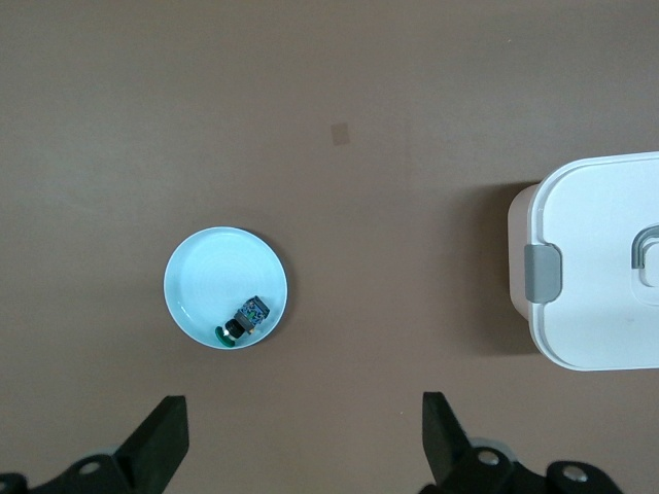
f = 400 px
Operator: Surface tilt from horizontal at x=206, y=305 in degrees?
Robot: Approximately 1°.
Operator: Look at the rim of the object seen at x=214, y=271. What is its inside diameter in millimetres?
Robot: Approximately 174 millimeters.
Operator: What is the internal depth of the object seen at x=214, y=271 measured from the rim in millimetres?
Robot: Approximately 15 millimeters.
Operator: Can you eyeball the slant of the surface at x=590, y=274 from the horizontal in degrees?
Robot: Approximately 1°.
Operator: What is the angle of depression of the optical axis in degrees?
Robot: Approximately 83°.
